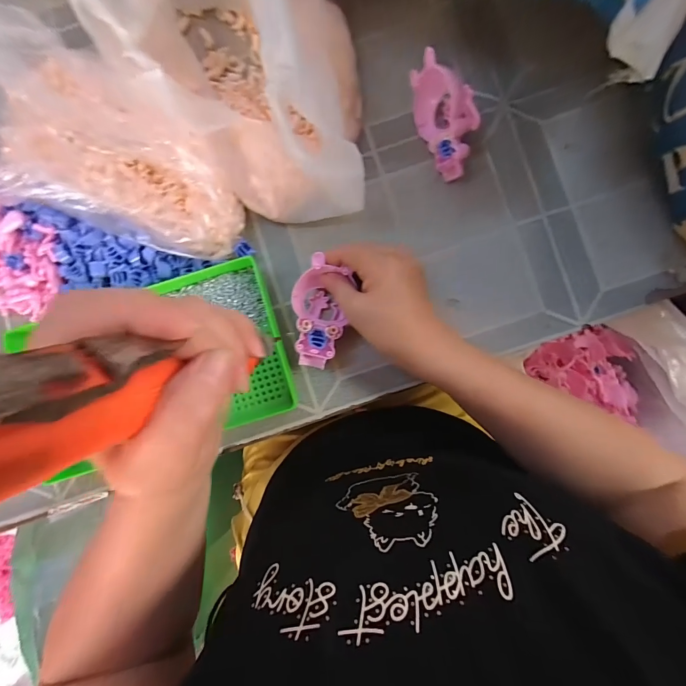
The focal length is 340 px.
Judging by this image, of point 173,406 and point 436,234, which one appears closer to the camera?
point 173,406

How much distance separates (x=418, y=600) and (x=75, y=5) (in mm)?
466

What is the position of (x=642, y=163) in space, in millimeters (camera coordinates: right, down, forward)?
(279, -168, 316)

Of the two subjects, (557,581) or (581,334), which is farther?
(581,334)

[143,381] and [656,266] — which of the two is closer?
[143,381]

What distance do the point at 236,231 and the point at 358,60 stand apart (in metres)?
0.216

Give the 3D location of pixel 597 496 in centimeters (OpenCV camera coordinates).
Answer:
(19.0, 11.5, 25.4)

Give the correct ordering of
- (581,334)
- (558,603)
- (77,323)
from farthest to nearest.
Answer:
(581,334) > (558,603) > (77,323)

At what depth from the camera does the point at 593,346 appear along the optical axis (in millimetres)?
680

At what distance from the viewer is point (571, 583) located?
16.2 centimetres

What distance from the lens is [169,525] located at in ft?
0.641

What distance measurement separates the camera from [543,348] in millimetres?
654

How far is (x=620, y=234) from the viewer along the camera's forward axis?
13.03 inches

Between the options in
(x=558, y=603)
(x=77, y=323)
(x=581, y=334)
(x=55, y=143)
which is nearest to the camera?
(x=77, y=323)

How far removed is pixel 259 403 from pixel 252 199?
20.1 cm

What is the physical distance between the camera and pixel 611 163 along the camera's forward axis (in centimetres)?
32.4

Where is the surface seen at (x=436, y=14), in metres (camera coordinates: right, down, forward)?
(0.097, -0.338, 0.350)

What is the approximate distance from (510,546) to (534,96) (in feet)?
1.318

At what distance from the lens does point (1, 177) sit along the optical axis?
0.277 m

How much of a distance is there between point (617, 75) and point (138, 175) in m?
0.413

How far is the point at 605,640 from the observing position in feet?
0.467

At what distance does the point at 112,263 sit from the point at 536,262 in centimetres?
41.3

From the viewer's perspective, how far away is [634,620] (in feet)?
0.476
